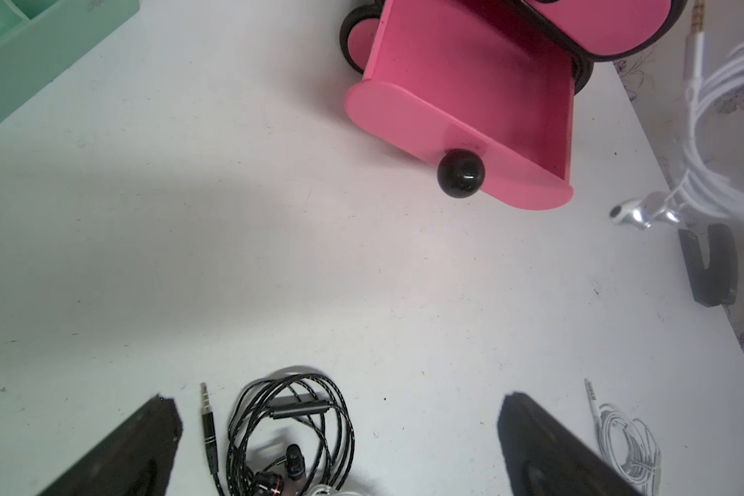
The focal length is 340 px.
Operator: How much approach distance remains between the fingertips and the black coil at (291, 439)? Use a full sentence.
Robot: Projected onto the approach axis, the distance from the fingertips to the black coil at (291, 439) comes to 3 in.
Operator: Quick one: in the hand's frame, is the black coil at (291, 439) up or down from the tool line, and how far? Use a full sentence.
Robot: The gripper's vertical error to the black coil at (291, 439), expressed in its own frame, is 5 in down.
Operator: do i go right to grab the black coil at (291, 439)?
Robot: no
